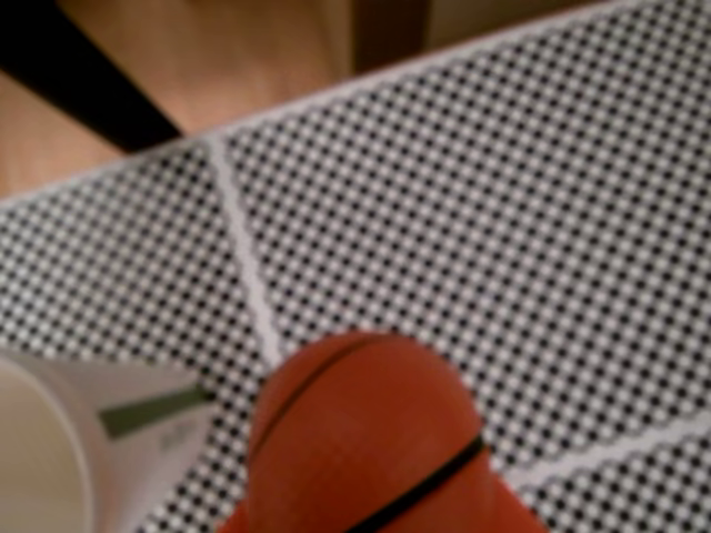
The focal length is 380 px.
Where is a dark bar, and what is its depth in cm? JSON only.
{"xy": [77, 78], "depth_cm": 15.8}
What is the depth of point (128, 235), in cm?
20.2
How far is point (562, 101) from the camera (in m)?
0.193
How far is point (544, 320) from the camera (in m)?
0.182
